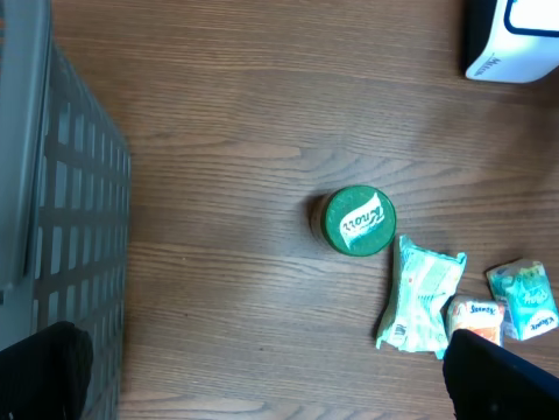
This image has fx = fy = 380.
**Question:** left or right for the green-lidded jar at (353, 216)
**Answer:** right

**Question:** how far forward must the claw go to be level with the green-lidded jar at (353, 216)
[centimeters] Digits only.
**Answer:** 23

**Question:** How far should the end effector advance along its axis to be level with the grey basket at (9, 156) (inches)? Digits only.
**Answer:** 3

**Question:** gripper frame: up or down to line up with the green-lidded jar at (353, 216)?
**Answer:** down

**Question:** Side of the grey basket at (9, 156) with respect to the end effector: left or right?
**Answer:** left

